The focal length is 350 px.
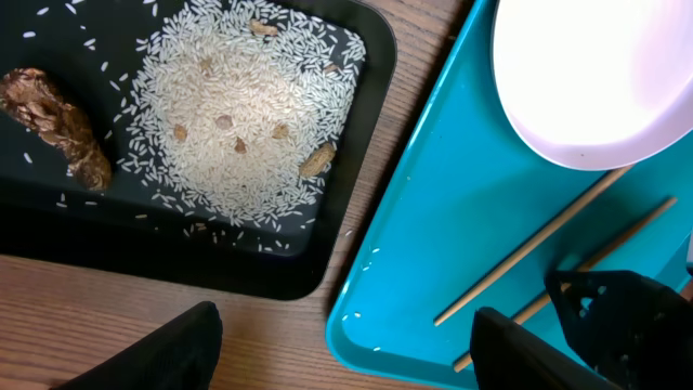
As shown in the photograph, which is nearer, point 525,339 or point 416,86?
point 525,339

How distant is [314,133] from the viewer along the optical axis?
9.20 inches

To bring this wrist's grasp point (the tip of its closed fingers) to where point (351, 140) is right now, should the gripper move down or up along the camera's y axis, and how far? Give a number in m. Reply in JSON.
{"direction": "up", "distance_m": 0.070}

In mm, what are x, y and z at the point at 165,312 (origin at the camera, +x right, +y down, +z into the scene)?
(-144, 92, 275)

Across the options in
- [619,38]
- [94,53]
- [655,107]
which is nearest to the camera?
[94,53]

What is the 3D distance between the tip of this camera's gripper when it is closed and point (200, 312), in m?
0.037

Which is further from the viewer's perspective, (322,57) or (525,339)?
(322,57)

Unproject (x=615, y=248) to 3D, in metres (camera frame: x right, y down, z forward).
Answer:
(0.235, 0.046, 0.305)

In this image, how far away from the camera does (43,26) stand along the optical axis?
19.2 centimetres

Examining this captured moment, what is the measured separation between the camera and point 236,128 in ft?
0.729

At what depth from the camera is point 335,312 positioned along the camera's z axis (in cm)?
27.4

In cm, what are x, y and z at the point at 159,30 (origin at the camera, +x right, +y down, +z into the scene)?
(-10.8, -9.5, 20.0)

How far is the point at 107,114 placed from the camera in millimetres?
213

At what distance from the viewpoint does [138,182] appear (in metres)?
0.231

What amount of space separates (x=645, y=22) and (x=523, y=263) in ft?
0.637

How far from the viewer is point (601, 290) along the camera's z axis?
0.816 feet

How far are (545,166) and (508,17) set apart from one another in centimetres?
11.4

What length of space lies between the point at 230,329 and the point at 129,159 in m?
0.155

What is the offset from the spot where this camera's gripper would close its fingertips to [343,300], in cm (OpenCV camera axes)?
(-0.2, 4.8, 17.9)

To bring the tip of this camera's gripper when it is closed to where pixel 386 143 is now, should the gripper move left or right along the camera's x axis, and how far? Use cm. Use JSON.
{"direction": "right", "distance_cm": 2.8}

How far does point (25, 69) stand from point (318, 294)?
0.765 feet

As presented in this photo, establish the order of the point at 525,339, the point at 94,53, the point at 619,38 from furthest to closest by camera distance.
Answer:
1. the point at 619,38
2. the point at 94,53
3. the point at 525,339

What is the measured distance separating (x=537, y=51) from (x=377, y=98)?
11.9 centimetres

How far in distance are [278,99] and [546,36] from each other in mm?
180

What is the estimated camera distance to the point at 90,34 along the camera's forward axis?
19.6 centimetres

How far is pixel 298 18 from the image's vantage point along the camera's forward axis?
20.9 cm
